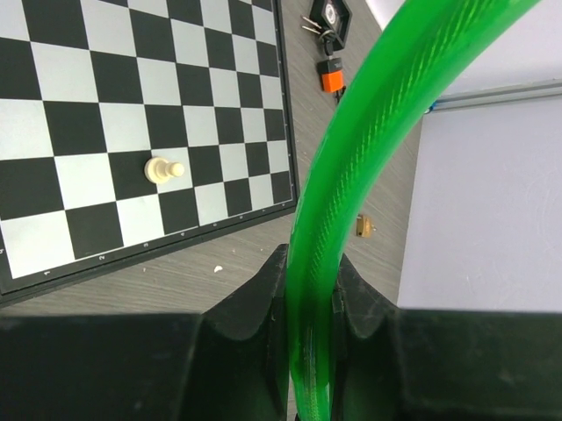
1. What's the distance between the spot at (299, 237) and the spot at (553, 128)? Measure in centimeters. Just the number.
88.3
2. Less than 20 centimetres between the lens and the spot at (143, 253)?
No.
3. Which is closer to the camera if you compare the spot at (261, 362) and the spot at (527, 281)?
spot at (261, 362)
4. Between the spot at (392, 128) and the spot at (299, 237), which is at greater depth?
spot at (299, 237)
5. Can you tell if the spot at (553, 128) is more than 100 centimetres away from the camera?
No.
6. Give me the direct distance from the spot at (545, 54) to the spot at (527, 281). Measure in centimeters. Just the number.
44.4
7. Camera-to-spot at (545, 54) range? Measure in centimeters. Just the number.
69.4
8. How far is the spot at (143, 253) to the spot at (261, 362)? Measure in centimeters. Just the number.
27.0
